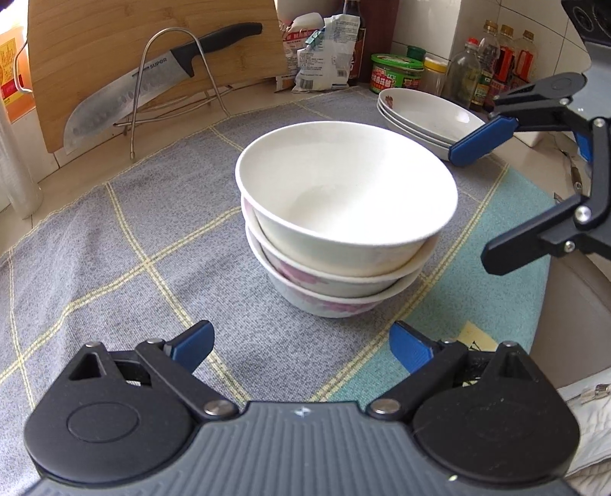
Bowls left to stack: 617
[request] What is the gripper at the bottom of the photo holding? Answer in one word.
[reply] Nothing
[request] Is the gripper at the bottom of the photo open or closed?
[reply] The gripper is open.
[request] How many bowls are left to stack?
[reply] 617 bowls
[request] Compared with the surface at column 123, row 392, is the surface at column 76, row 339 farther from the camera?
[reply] Yes
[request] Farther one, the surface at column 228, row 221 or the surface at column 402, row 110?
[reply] The surface at column 402, row 110
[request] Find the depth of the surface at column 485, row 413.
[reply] ~5 centimetres
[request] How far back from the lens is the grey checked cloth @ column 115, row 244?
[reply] ~21 centimetres
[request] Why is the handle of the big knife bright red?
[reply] It isn't red; it's black.
